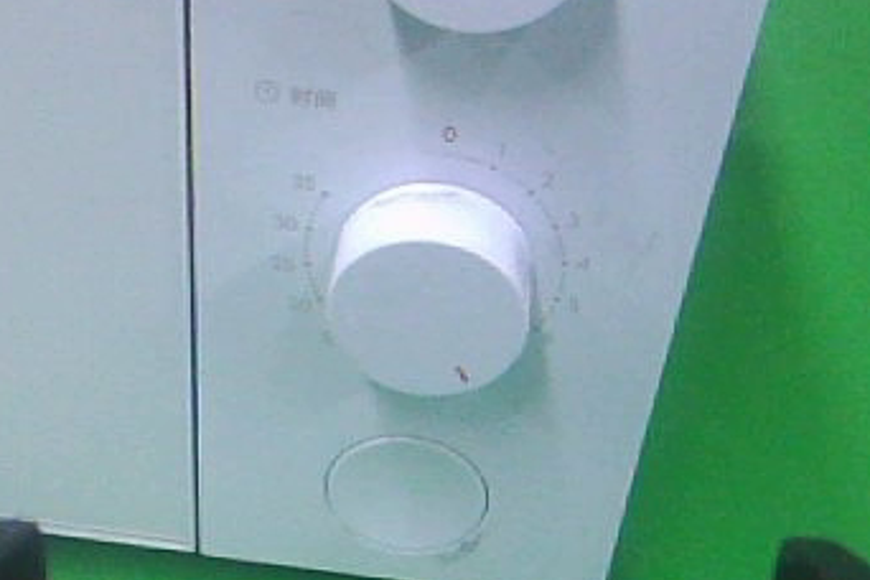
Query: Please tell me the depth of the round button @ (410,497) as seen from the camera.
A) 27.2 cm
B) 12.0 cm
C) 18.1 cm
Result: A)
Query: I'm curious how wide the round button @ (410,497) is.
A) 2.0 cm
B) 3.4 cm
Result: B)
